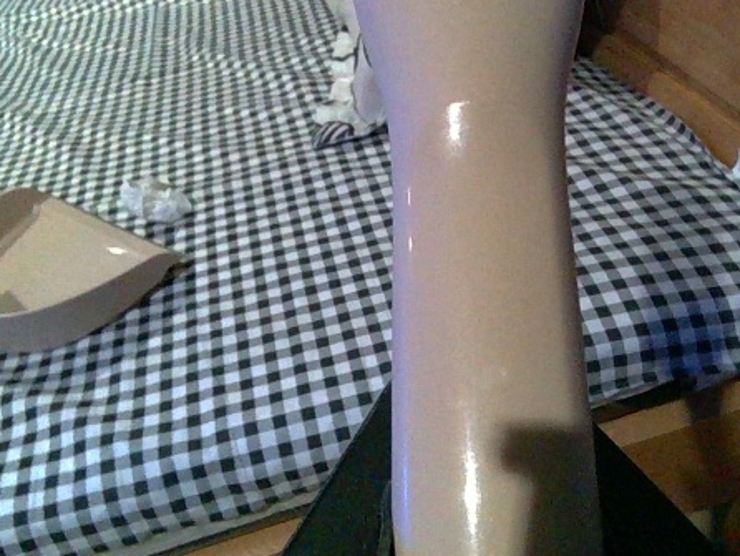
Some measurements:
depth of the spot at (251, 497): 49.0 centimetres
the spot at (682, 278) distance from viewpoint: 49.1 centimetres
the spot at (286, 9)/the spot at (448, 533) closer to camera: The spot at (448, 533)
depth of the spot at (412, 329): 8.0 centimetres
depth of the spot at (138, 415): 51.2 centimetres
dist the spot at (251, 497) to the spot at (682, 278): 36.2 centimetres
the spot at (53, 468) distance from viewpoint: 49.6 centimetres
